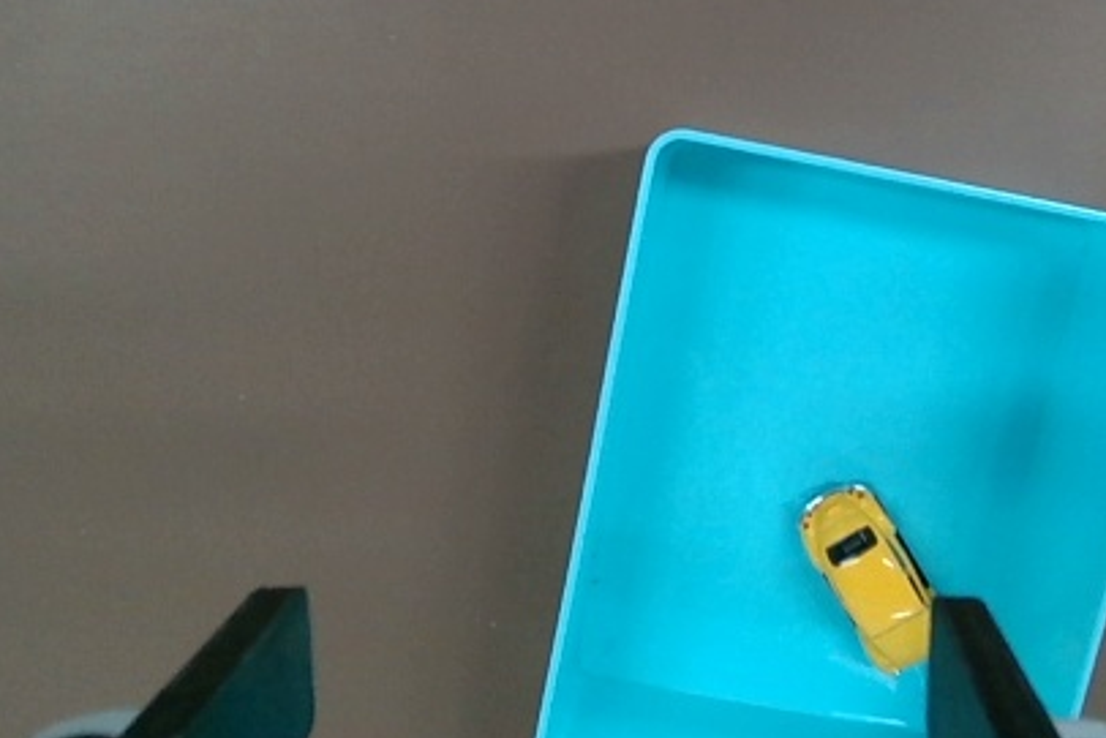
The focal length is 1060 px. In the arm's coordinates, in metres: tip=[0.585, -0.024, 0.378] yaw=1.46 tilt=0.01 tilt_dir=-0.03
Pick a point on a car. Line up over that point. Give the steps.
Car: at (870, 578)
Going straight down, the gripper lands at: (669, 256)
Offset right in the picture: about 0.101 m
Offset up in the picture: about -0.163 m
Picture right, in the arm's axes = (cos(yaw), sin(yaw)) = (cos(1.46), sin(1.46)) = (0.111, 0.994)
Picture up, in the arm's axes = (-sin(yaw), cos(yaw)) = (-0.994, 0.111)
Move = offset right * picture right + offset up * picture up = 0.101 * (0.111, 0.994) + (-0.163) * (-0.994, 0.111) = (0.173, 0.082) m
Target = tip + move = (0.585, -0.024) + (0.173, 0.082) = (0.758, 0.058) m
Length of the move = sqrt(0.173^2 + 0.082^2) = 0.191 m
Lined up already (within 0.02 m)? 0.191 >= 0.02, so no
